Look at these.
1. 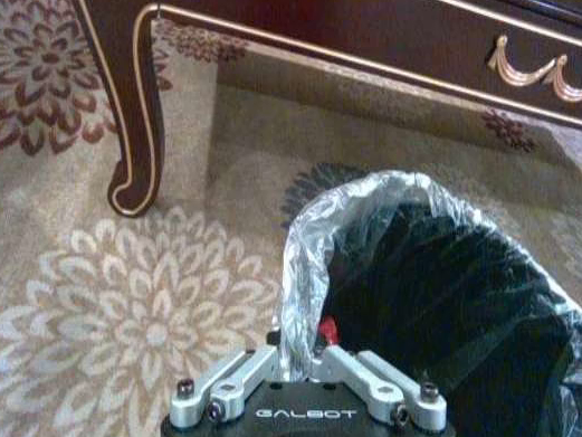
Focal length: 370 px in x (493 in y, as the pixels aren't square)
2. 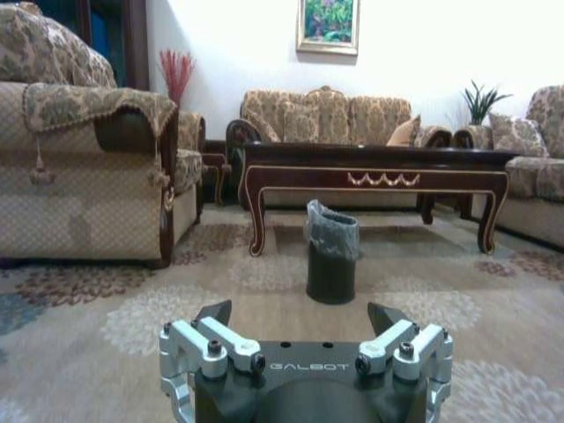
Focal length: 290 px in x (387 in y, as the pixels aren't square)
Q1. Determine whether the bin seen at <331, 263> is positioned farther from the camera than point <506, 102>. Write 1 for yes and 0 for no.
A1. 0

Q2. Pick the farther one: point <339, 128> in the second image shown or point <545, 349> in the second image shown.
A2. point <339, 128> in the second image shown

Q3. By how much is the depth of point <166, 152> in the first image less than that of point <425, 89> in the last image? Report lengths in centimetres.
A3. 289.3

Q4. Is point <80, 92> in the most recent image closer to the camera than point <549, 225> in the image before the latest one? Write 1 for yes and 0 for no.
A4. 0

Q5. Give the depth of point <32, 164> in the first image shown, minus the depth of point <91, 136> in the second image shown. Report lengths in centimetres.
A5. -56.6

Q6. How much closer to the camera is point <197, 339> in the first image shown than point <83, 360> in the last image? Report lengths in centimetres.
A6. 29.5

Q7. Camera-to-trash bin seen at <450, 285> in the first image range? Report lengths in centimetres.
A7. 28.3

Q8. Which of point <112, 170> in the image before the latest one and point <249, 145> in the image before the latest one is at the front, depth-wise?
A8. point <112, 170> in the image before the latest one

